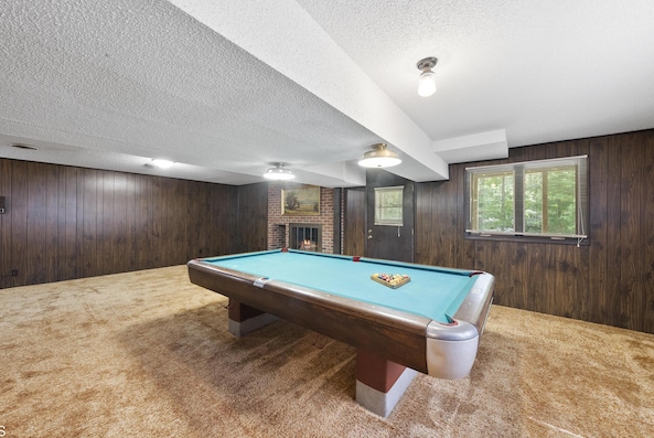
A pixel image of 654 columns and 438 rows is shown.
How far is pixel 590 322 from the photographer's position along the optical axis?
3145 mm

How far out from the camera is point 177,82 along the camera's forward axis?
121 cm

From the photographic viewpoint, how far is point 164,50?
0.98 meters

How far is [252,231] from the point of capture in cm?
713

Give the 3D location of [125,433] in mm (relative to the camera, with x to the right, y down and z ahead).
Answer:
(-1171, 1236, 1448)

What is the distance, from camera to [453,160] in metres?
3.72

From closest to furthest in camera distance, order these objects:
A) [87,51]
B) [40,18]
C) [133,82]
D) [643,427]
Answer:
[40,18]
[87,51]
[133,82]
[643,427]

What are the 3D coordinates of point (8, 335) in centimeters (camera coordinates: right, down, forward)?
(-326, 119, 252)

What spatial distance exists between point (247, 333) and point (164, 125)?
211 cm

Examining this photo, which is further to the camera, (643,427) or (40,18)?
(643,427)

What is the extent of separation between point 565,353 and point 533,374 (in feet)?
2.09

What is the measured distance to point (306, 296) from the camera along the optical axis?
164 cm

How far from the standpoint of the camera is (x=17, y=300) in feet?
11.6

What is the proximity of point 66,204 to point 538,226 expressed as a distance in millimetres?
7878

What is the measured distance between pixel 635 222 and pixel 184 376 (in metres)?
4.86

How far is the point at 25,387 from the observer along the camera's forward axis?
70.4 inches

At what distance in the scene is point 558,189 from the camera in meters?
3.33

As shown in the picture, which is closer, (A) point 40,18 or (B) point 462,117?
(A) point 40,18

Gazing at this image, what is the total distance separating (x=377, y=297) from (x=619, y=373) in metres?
2.21

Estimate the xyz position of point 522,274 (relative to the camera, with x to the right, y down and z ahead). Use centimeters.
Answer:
(267, 75, 353)

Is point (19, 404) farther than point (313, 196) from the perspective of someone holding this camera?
No

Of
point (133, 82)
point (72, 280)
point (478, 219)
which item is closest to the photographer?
point (133, 82)

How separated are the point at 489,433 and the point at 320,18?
252cm
